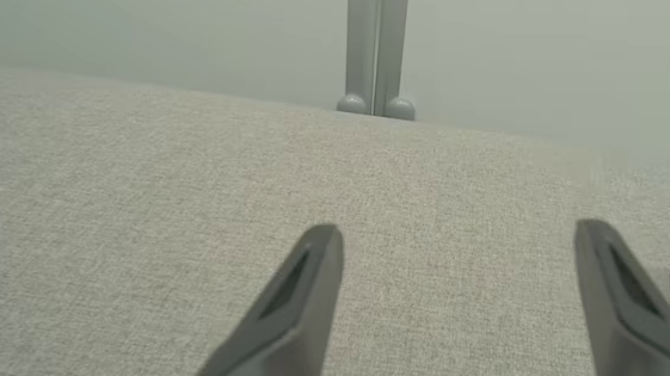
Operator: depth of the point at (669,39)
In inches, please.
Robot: 24 in
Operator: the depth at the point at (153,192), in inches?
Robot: 13 in
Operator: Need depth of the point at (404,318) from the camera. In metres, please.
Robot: 0.26 m
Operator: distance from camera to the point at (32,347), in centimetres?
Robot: 24 cm
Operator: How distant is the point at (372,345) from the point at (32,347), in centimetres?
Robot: 13 cm
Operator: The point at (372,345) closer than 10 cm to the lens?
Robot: no
